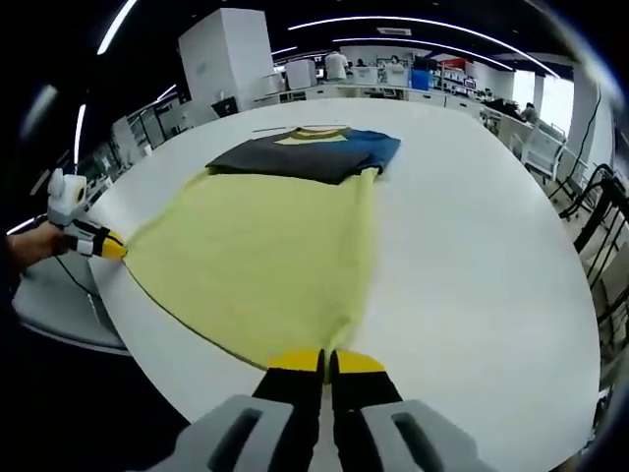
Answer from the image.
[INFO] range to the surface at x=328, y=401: 4 in.
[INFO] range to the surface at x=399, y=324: 5 in.
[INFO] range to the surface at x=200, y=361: 5 in.
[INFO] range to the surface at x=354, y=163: 10 in.
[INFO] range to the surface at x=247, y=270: 7 in.
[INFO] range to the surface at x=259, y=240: 8 in.
